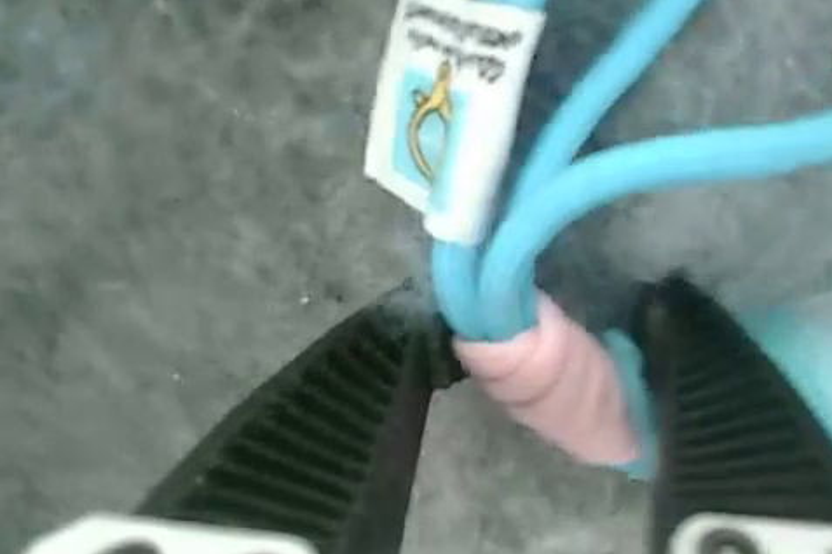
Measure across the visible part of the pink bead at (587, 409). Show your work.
Real size: about 2.4 cm
Edge pixels: (513, 340), (637, 455)
Size in the image = sqrt((637 - 513)^2 + (455 - 340)^2) = 169 px
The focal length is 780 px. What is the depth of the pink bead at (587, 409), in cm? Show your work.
Distance from the camera = focal length * real size / size in the image = 780 * 2.4 / 169 = 11.1 cm
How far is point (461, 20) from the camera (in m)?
0.10
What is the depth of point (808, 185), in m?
0.12
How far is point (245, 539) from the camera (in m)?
0.07
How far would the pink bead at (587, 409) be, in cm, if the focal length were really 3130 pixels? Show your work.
Distance from the camera = focal length * real size / size in the image = 3130 * 2.4 / 169 = 44.4 cm
